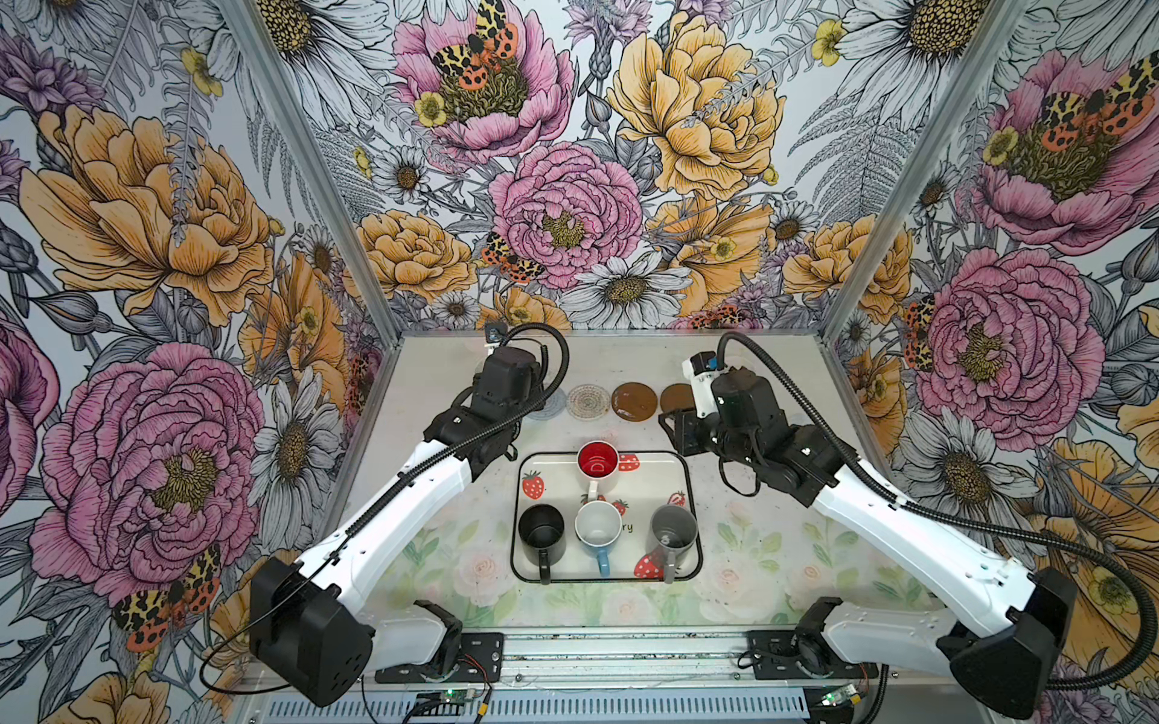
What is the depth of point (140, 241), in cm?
57.8
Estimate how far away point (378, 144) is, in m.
0.906
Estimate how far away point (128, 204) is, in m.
0.562
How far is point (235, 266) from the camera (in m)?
0.730
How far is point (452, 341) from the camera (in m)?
1.251
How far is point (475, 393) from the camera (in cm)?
59.1
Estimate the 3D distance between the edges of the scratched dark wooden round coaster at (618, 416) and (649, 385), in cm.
11.3
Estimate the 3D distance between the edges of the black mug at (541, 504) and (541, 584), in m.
0.132
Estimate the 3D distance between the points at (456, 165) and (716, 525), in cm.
89.8
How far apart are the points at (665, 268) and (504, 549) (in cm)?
73.5
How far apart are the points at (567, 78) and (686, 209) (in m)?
0.358
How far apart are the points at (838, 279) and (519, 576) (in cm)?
102.7
